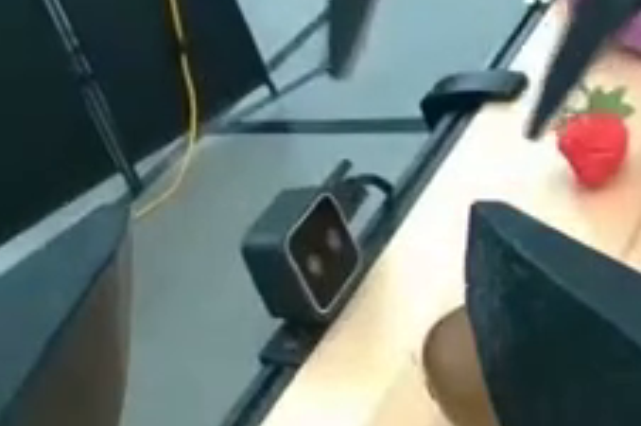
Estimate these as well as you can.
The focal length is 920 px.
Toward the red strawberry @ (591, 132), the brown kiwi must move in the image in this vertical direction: up.
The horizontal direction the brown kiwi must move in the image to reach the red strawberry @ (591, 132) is right.
